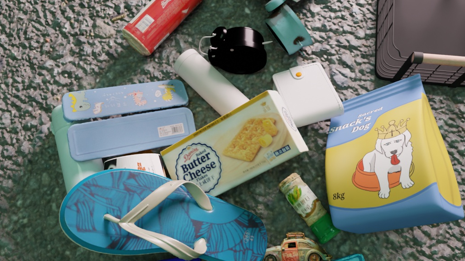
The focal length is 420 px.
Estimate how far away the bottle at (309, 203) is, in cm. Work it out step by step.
Endpoints: (286, 178), (332, 238)
Real size ≈ 11.8 cm
Size in the image = √((332 - 286)² + (238 - 178)²) = 76 px
Depth = focal length × real size / size in the image = 420 × 11.8 / 76 = 65.2 cm
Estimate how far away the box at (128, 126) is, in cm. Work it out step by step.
Endpoints: (67, 134), (192, 113)
Real size ≈ 21.1 cm
Size in the image = √((192 - 67)² + (134 - 113)²) = 127 px
Depth = focal length × real size / size in the image = 420 × 21.1 / 127 = 69.8 cm
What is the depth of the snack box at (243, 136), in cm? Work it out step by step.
Endpoints: (171, 178), (291, 115)
Real size ≈ 20.9 cm
Size in the image = √((291 - 171)² + (178 - 115)²) = 136 px
Depth = focal length × real size / size in the image = 420 × 20.9 / 136 = 64.5 cm
